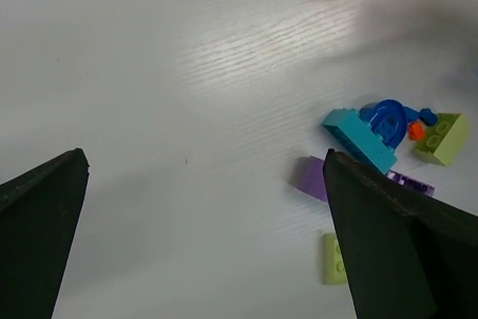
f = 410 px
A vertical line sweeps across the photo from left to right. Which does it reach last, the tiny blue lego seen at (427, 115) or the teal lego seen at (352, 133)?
the tiny blue lego
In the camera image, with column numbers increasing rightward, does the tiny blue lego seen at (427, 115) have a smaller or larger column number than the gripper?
larger
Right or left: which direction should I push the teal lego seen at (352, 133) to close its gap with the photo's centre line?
left
